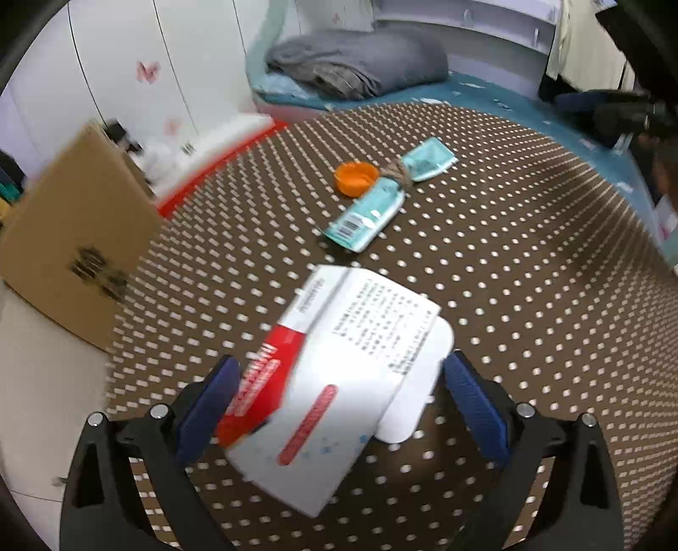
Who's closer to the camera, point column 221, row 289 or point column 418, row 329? point column 418, row 329
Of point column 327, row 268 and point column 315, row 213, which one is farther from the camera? point column 315, row 213
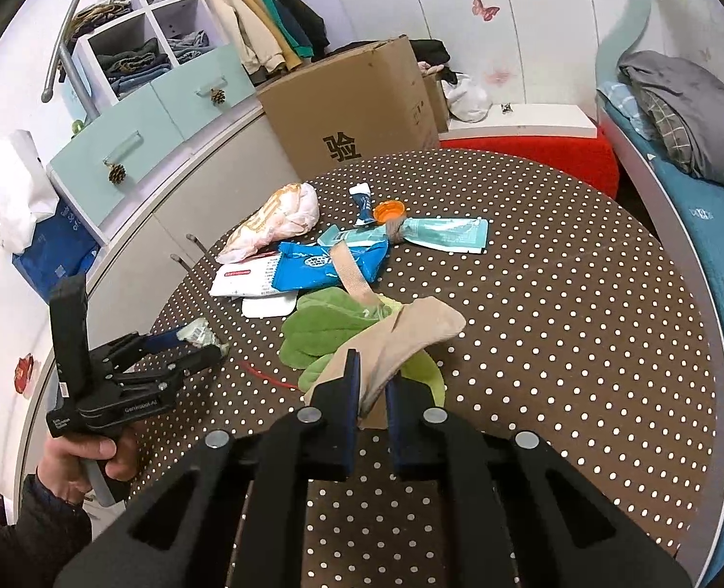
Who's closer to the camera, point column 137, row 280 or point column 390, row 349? point column 390, row 349
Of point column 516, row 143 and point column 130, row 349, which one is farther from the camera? point column 516, row 143
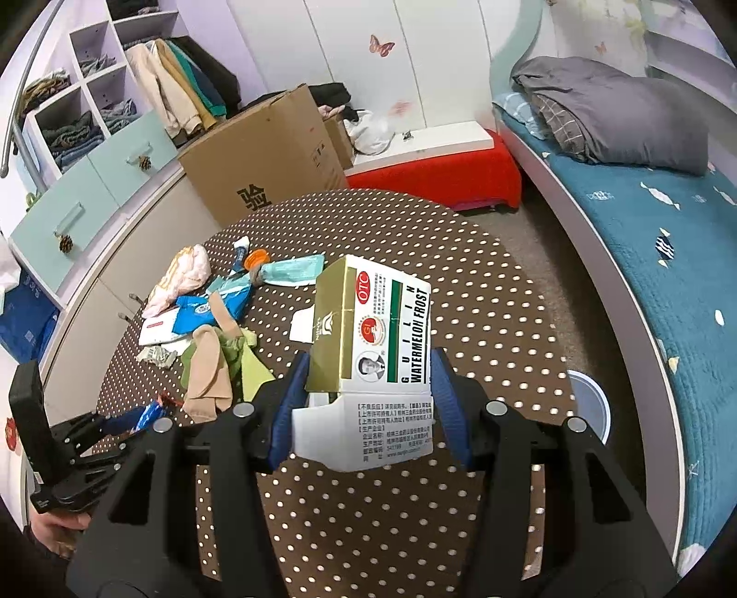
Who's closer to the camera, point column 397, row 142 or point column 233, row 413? point column 233, row 413
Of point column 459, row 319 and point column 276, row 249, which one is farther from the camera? point column 276, row 249
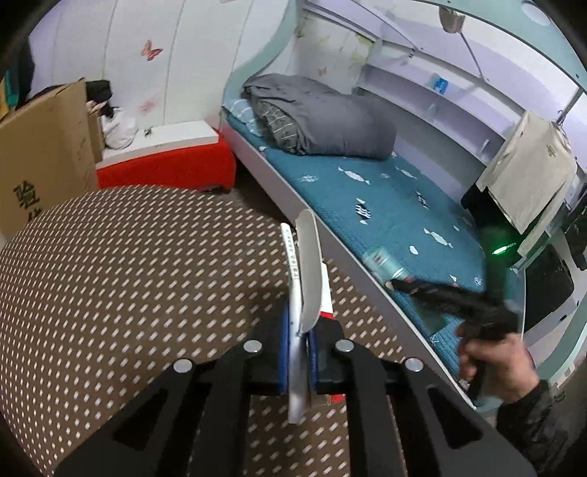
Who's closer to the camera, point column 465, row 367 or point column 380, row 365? point column 380, row 365
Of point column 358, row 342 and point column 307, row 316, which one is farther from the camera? point column 358, row 342
